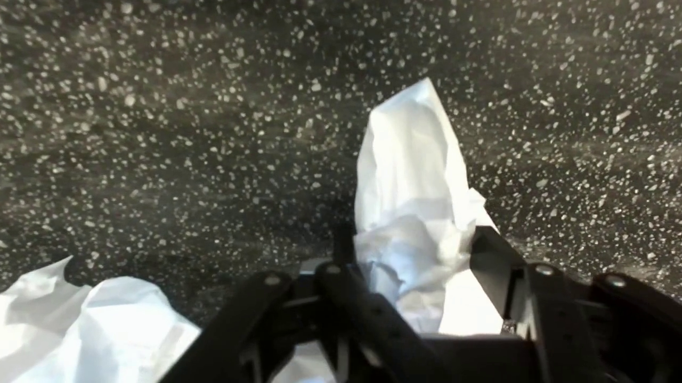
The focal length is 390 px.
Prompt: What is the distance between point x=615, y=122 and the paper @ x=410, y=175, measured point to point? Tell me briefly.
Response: Somewhere around 90 mm.

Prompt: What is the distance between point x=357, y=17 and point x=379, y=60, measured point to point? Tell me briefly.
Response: Somewhere around 17 mm.

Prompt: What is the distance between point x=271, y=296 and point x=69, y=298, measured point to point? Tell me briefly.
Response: Somewhere around 132 mm.

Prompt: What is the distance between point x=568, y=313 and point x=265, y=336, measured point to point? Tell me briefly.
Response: Somewhere around 76 mm.

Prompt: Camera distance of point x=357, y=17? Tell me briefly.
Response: Estimated at 133 mm.

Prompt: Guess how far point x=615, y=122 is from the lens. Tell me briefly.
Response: Around 159 mm.

